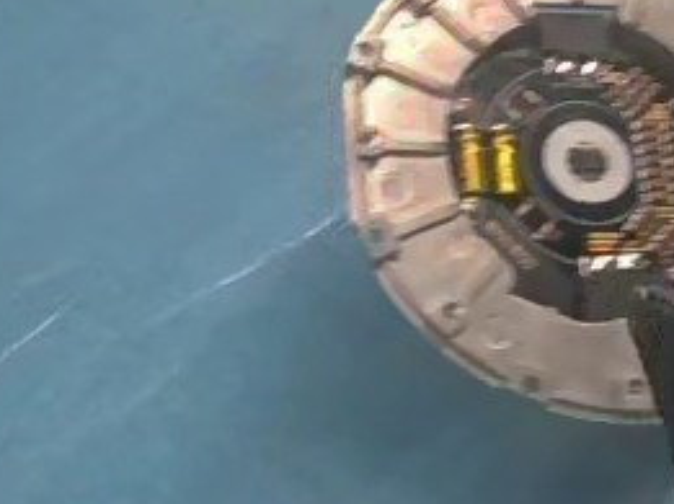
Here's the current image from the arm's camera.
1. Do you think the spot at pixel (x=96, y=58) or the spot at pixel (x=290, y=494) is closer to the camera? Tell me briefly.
The spot at pixel (x=290, y=494), by the look of it.
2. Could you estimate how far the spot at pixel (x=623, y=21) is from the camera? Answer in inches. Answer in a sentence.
That's 7.7 inches.
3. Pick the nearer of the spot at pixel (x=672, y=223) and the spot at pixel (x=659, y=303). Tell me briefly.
The spot at pixel (x=659, y=303).
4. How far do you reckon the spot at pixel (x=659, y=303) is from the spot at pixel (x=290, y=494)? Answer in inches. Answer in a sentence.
My estimate is 4.6 inches.
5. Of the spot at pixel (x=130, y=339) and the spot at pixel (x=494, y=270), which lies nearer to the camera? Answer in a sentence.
The spot at pixel (x=494, y=270) is in front.
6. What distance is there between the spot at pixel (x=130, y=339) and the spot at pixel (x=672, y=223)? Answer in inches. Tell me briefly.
4.5 inches or so.
